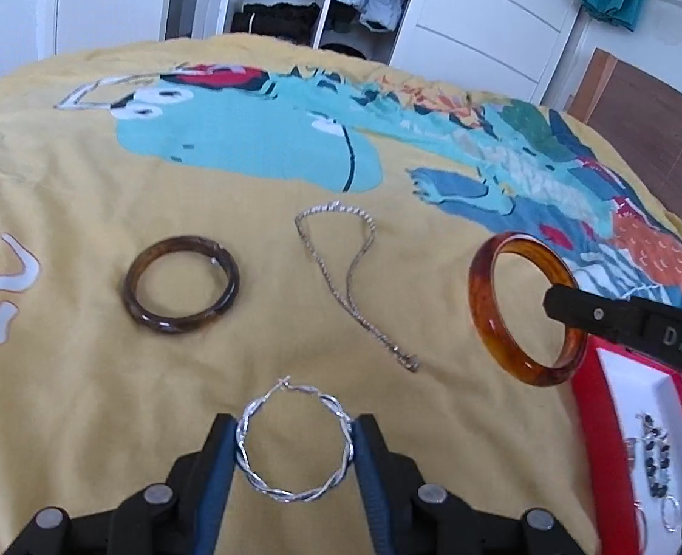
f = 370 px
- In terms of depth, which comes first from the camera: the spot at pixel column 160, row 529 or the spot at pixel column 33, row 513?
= spot at pixel column 160, row 529
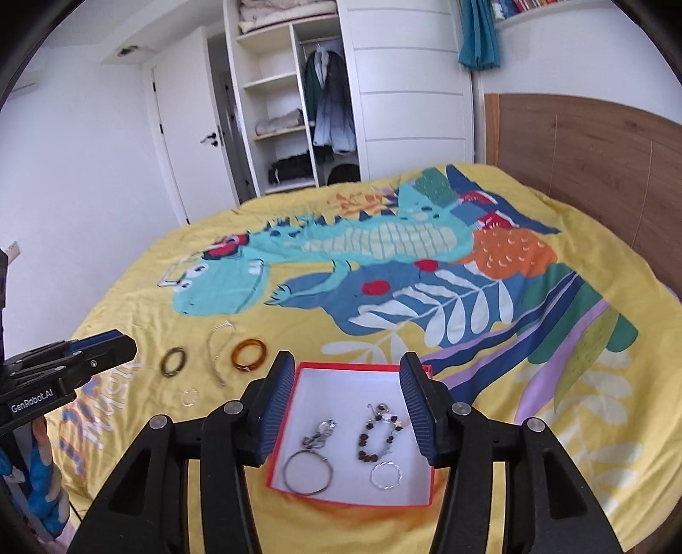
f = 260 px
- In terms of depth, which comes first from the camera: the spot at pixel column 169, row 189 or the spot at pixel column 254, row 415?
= spot at pixel column 254, row 415
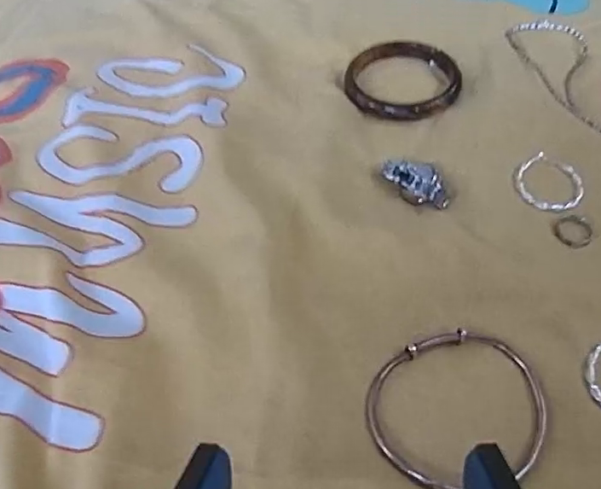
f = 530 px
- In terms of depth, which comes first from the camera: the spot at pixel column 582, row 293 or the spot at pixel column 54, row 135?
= spot at pixel column 582, row 293
